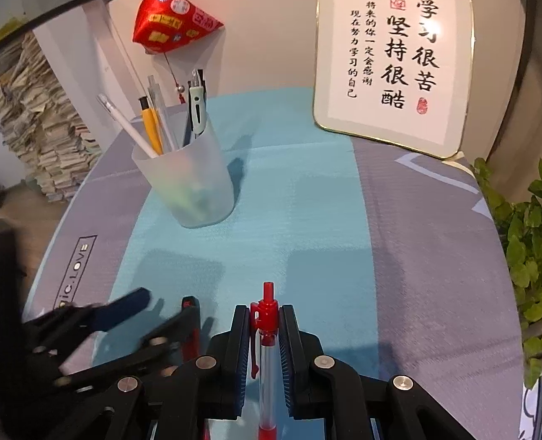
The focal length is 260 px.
the framed calligraphy plaque seen at (392, 61) or the red click pen seen at (266, 337) nearer camera: The red click pen.
farther item, pixel (164, 82) vs the frosted pen cup seen at (187, 186): Pixel (164, 82).
pixel (353, 76) depth from viewpoint: 26.7 cm.
sensor-to-pixel (302, 120) distance: 34.1 cm.
pixel (44, 287) depth estimate: 24.0 cm.
Euclidean distance the framed calligraphy plaque seen at (392, 61) to the red click pen seen at (266, 337): 30.9 cm.
3D dist pixel (302, 120) to the frosted pen cup seen at (187, 186): 20.6 cm.
camera range to pixel (199, 169): 20.4 cm.
